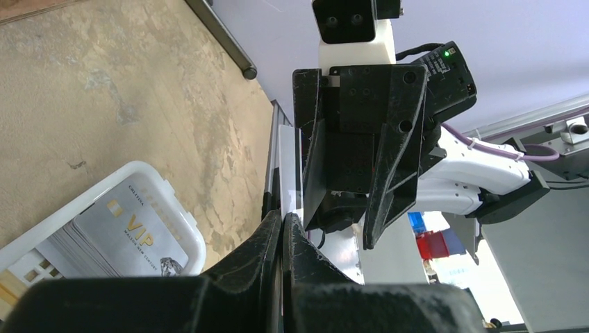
Farther one, the surface at x=367, y=147 or the surface at x=325, y=212? Reply in plain English.
Answer:
Probably the surface at x=325, y=212.
Which sits closer to the camera, the surface at x=540, y=192 or the surface at x=493, y=303, in this frame? Reply in plain English.
Answer:
The surface at x=540, y=192 is closest.
Find the distance between the surface at x=60, y=127 and the camera. (in cm) Reply in plain English.
Answer:
It's 22.1 cm away.
What distance separates the surface at x=476, y=186 from the camera (cm)? Reply in plain English.
Answer:
Approximately 46.2 cm.
Estimate the true distance between the surface at x=137, y=56 and the surface at x=540, y=192. (in cm) Reply in plain English.
Answer:
I get 55.2 cm.
Guess how far the surface at x=137, y=56 is from the lens. (in cm) Reply in plain English.
Answer:
Somewhere near 32.3 cm.
